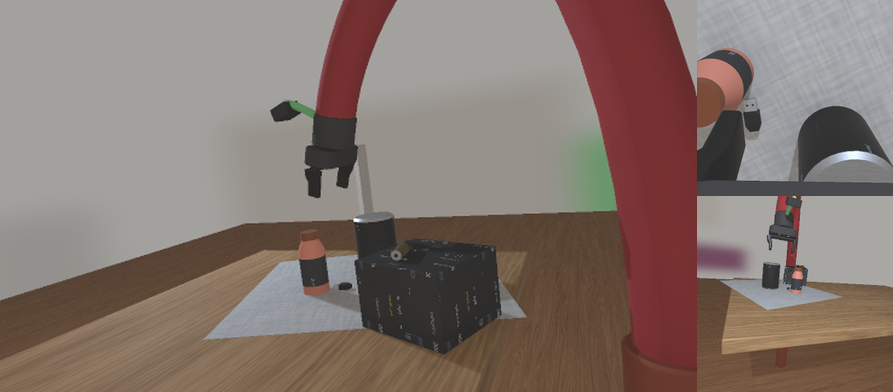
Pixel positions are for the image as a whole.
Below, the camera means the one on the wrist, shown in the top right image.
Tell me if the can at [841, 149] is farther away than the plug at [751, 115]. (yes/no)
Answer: No
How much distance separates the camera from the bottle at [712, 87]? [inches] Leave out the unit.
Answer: 8.1
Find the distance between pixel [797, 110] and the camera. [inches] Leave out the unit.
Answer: 12.5
